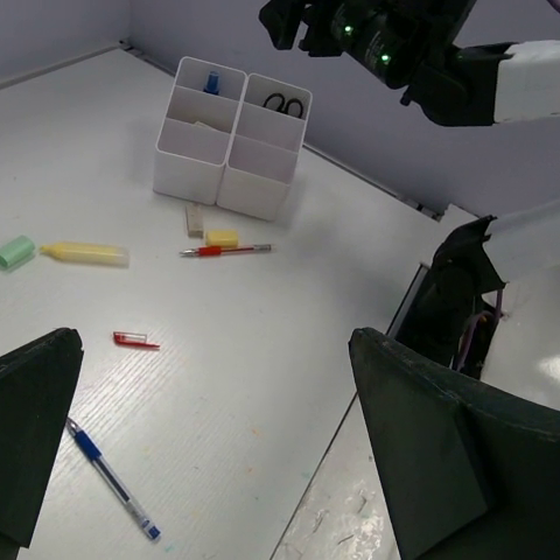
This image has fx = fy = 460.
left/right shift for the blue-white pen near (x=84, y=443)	124 millimeters left
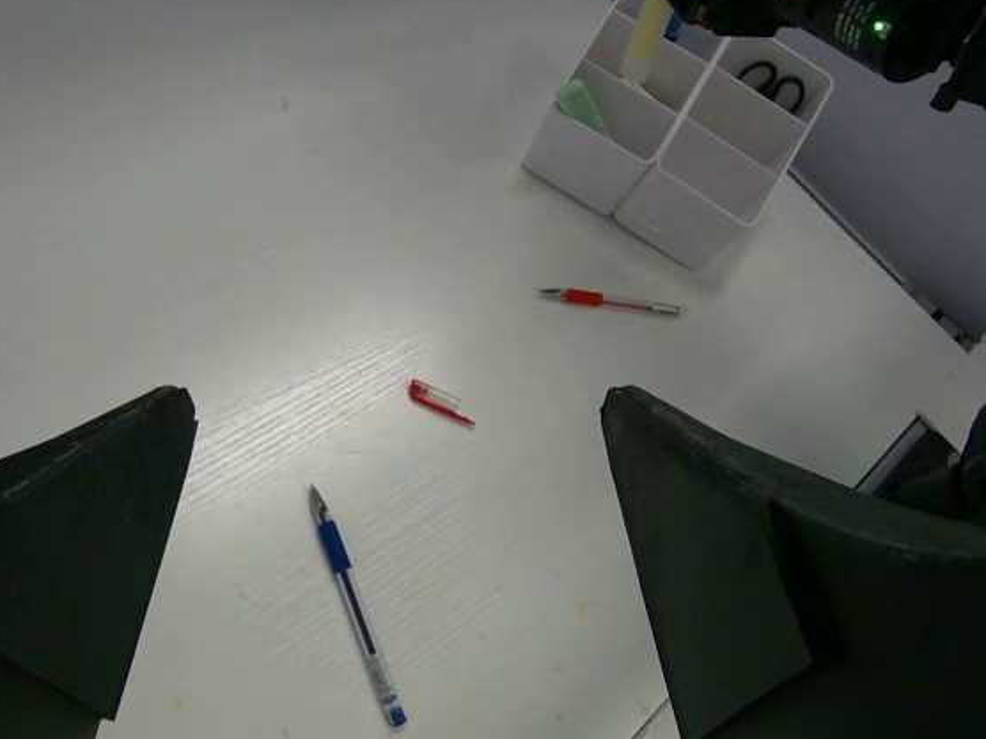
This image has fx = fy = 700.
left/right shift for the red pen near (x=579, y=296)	129 millimeters right
